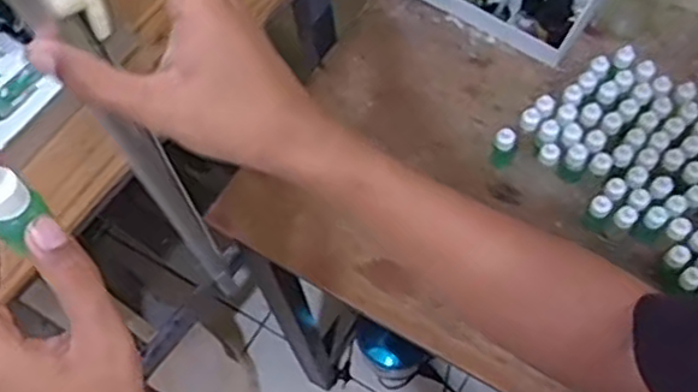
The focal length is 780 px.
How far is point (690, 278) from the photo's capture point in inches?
27.24

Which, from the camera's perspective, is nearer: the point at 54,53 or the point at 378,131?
the point at 54,53

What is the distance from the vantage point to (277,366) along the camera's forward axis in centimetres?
142.5

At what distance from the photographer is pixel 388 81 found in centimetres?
84.3

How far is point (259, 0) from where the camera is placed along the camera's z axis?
31.25 inches

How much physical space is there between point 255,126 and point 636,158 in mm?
515

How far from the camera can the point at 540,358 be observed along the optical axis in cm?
41.9

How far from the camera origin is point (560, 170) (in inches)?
30.26

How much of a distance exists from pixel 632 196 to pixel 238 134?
0.50 metres

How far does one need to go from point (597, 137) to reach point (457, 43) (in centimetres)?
20.0

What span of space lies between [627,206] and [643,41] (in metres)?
0.23

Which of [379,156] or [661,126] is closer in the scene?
[379,156]

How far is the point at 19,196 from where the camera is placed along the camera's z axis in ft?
1.06

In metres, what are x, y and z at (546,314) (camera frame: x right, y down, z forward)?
(0.105, 0.063, 0.405)

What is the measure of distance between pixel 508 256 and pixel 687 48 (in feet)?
1.84

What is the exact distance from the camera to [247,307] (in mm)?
1489

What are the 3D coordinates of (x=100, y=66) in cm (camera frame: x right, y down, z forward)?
(-10.6, -5.5, 34.2)

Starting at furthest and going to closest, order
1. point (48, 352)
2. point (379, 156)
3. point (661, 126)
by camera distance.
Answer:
point (661, 126), point (379, 156), point (48, 352)

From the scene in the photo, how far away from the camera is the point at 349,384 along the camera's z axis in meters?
1.41

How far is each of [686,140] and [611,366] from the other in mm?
421

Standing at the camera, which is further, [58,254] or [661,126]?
[661,126]

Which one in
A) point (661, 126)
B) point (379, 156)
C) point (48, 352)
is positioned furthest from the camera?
point (661, 126)

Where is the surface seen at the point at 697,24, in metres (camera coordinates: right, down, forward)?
(0.391, -0.192, 0.867)
